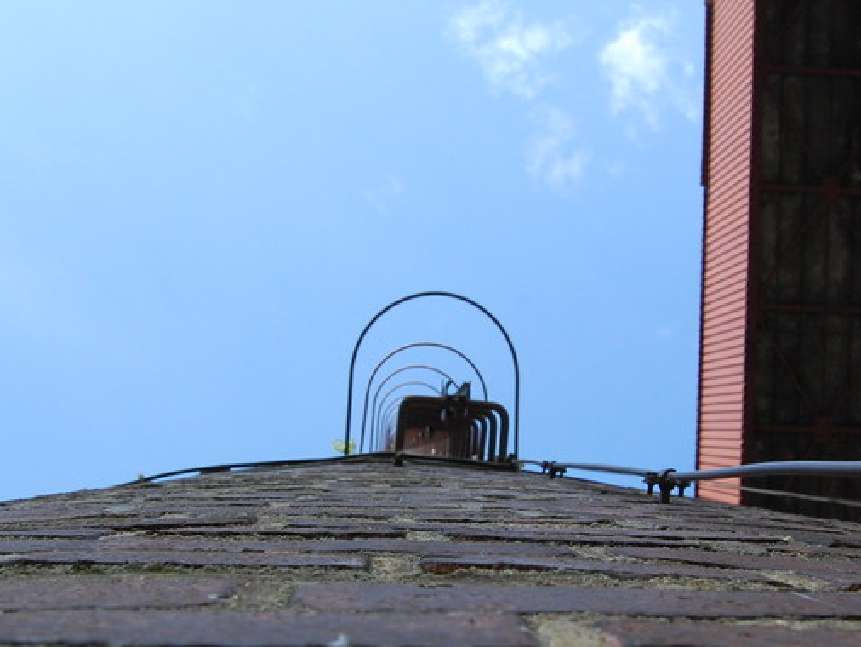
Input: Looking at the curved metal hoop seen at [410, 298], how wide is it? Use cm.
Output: 70.0 cm
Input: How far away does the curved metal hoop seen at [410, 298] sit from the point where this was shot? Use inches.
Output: 191.5 in
